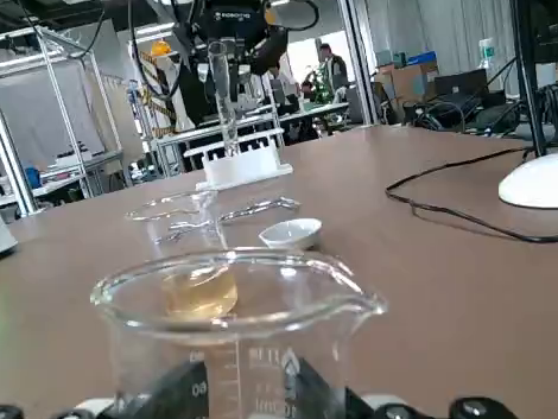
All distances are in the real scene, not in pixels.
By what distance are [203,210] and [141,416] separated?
0.267 meters

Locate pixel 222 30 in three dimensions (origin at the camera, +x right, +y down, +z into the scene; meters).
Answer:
(-0.068, -0.216, 0.547)

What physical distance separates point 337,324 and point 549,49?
1.255 meters

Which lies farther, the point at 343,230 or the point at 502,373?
the point at 343,230

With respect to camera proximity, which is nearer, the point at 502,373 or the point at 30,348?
the point at 502,373

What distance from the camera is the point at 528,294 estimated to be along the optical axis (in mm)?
307

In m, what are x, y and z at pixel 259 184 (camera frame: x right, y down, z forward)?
(-0.041, -0.052, 0.956)

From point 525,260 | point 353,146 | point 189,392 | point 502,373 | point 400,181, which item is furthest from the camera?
point 353,146

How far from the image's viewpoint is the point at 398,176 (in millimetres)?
731

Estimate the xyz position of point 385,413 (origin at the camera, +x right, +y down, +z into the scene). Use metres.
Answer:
(0.026, 0.051, 0.115)

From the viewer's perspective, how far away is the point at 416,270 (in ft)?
1.270

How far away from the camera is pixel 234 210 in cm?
76.8

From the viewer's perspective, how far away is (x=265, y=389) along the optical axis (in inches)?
4.91

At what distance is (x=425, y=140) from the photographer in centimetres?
99.4

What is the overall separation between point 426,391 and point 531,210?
0.288 meters

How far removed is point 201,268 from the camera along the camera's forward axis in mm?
223

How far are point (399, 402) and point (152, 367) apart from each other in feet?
0.222

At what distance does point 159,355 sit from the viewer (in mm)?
124

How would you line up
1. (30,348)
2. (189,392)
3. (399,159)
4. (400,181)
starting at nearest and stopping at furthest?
1. (189,392)
2. (30,348)
3. (400,181)
4. (399,159)

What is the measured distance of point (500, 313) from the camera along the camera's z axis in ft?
0.963

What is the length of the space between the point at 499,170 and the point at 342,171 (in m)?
0.309

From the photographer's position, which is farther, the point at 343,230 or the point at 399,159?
the point at 399,159

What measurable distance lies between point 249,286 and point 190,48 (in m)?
0.467
